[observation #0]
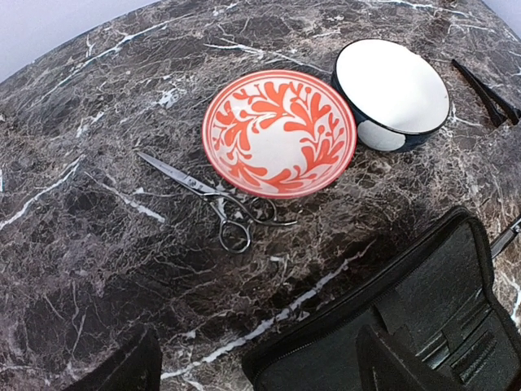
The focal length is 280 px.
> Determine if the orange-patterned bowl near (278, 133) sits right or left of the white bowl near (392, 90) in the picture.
left
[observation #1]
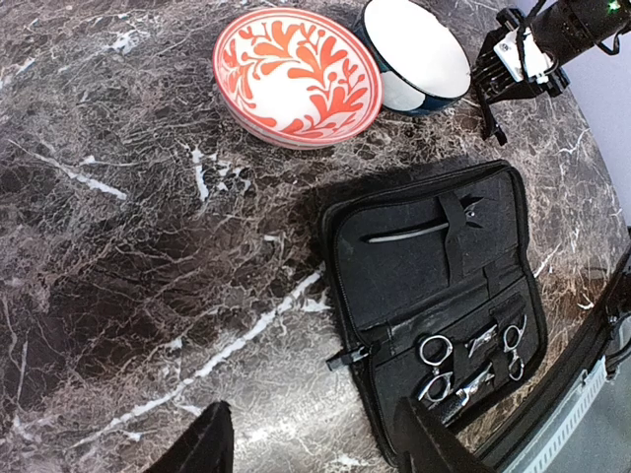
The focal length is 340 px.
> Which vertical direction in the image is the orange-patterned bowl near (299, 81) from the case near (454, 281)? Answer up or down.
up
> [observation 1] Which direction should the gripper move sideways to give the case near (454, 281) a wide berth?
left
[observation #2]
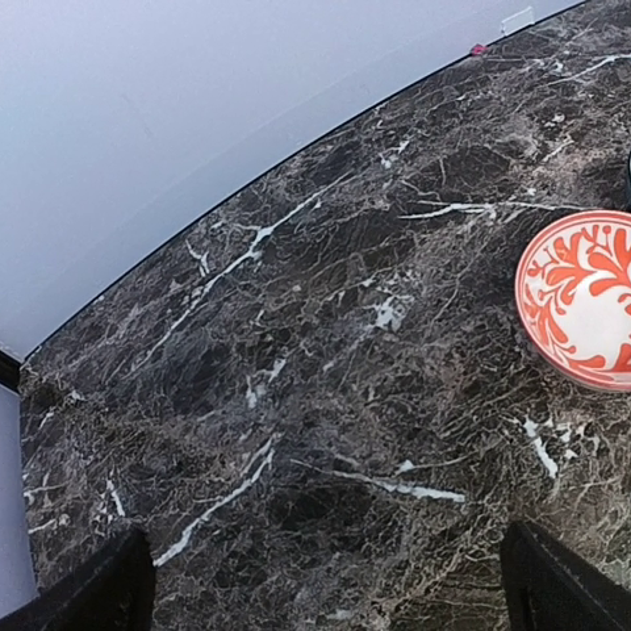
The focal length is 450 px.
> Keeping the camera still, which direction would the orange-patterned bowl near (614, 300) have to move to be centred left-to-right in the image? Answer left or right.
left
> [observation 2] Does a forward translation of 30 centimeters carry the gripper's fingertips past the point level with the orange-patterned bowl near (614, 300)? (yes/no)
yes
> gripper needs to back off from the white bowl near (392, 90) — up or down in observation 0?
down
